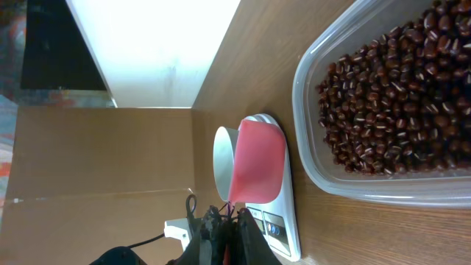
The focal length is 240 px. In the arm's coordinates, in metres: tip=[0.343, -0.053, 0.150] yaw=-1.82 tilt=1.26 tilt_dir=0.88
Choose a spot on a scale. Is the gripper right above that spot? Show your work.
Scale: pixel (274, 214)
Where the gripper would land: (397, 198)
Gap right in the image ≈ -0.226 m
Gap up in the image ≈ -0.089 m
Image right, in the arm's axes = (cos(yaw), sin(yaw)) = (cos(-1.82), sin(-1.82)) = (-0.247, -0.969)
Image up, in the arm's axes = (-sin(yaw), cos(yaw)) = (0.969, -0.247)
Move = gap right · image right + gap up · image up = -0.226 · (-0.247, -0.969) + (-0.089) · (0.969, -0.247) = (-0.030, 0.241) m
New position = tip + move = (0.343, -0.053) + (-0.030, 0.241) = (0.313, 0.188) m
Length of the move = √((-0.030)² + 0.241²) = 0.243 m
Lined up (within 0.02 m)? 0.243 ≥ 0.02, so no
